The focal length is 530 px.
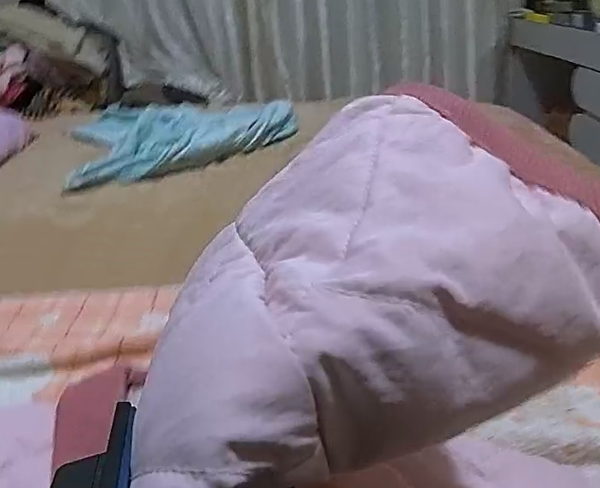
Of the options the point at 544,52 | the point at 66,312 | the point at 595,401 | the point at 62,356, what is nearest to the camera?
the point at 595,401

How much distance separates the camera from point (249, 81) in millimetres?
2510

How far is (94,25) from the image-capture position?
220.4 centimetres

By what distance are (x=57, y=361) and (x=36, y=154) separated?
0.908m

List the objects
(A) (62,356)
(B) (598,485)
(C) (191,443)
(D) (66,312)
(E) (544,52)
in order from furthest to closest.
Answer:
(E) (544,52) → (D) (66,312) → (A) (62,356) → (B) (598,485) → (C) (191,443)

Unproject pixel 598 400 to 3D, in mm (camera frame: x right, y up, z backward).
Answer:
(270, -124, -394)

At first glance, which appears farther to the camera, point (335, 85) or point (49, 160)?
point (335, 85)

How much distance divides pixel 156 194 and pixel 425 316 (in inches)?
32.76

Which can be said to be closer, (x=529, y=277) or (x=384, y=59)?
(x=529, y=277)

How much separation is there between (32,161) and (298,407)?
1.253 meters

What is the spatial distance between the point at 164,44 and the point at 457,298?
260.4 cm

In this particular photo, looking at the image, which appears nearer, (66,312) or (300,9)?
(66,312)

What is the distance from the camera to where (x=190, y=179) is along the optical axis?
928 millimetres

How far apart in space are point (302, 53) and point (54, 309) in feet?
7.226

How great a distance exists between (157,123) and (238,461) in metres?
1.102

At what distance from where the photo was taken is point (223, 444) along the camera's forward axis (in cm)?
7.4

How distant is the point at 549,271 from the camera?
0.288 feet

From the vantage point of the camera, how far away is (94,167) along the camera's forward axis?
0.933 meters

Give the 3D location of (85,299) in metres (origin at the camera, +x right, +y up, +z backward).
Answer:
(-0.243, -0.062, -0.562)

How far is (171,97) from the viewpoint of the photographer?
2252 millimetres

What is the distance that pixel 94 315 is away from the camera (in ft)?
1.743

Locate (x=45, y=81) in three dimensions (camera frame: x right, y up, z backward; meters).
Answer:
(-0.979, 0.675, -1.858)

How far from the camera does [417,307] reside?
8.4cm
